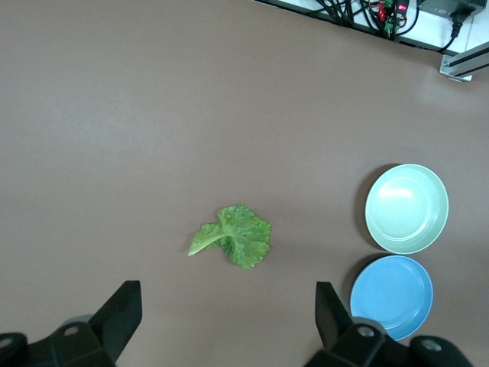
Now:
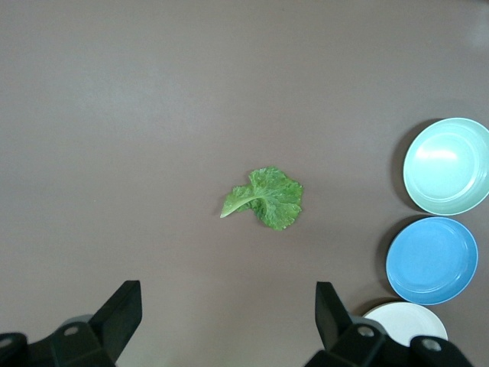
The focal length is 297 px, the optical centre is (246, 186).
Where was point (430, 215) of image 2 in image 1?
[390, 253]
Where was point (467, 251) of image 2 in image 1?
[423, 288]
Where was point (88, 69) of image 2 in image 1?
[56, 101]
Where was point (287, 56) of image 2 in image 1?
[259, 100]
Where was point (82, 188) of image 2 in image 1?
[41, 222]
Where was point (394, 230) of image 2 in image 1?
[358, 268]
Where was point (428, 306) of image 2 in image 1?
hidden
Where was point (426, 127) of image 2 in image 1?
[386, 171]
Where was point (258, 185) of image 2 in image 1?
[227, 223]
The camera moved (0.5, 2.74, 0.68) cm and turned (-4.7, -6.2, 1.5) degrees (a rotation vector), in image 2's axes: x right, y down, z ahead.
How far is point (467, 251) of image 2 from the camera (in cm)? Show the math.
Same point in image 1: (423, 288)
Lens distortion: small
Without the rotation = (423, 288) rotated by (4.7, 6.2, -1.5) degrees = (467, 263)
Parallax in y = 263 - 251 = 12 px
Pixels from centre = 263 - 186 = 77 px
Depth = (focal length · move down - pixels from centre · move ahead) / parallax = (297 · 2.74 - 77 · 0.68) / 12 = (813.78 - 52.36) / 12 = 761.42 / 12 = 63.5 cm
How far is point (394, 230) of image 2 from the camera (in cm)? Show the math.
Same point in image 1: (358, 268)
Lens distortion: small
Without the rotation = (358, 268) rotated by (4.7, 6.2, -1.5) degrees = (396, 242)
Parallax in y = 242 - 230 = 12 px
Pixels from centre = 242 - 186 = 56 px
Depth = (focal length · move down - pixels from centre · move ahead) / parallax = (297 · 2.74 - 56 · 0.68) / 12 = (813.78 - 38.08) / 12 = 775.7 / 12 = 64.6 cm
